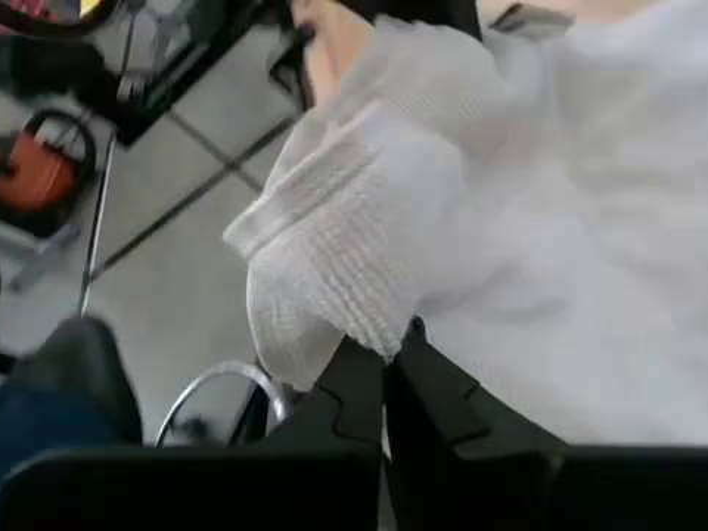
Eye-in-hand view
Give me the range from the camera to the point at <604, 52>. Give it in centimetres.
22.9 cm.
Please give distance of the point at <604, 52> from the point at <174, 232>. Give it in centimetres.
Estimated: 206.3 cm.
camera to the point at <679, 58> distance pls
Give it in centimetres.
Somewhere near 21.1 cm.
What's the depth to the point at <424, 363> (centimetres)?
Looks like 8.1 cm.
Report the depth value at the point at <62, 233>. Give it in centimetres.
Somewhere near 262.0 cm.
Camera distance of the point at <142, 216> (centimetres)?
227.0 cm.
the depth at the point at <373, 388> (centimetres)?
Depth: 7.2 cm.
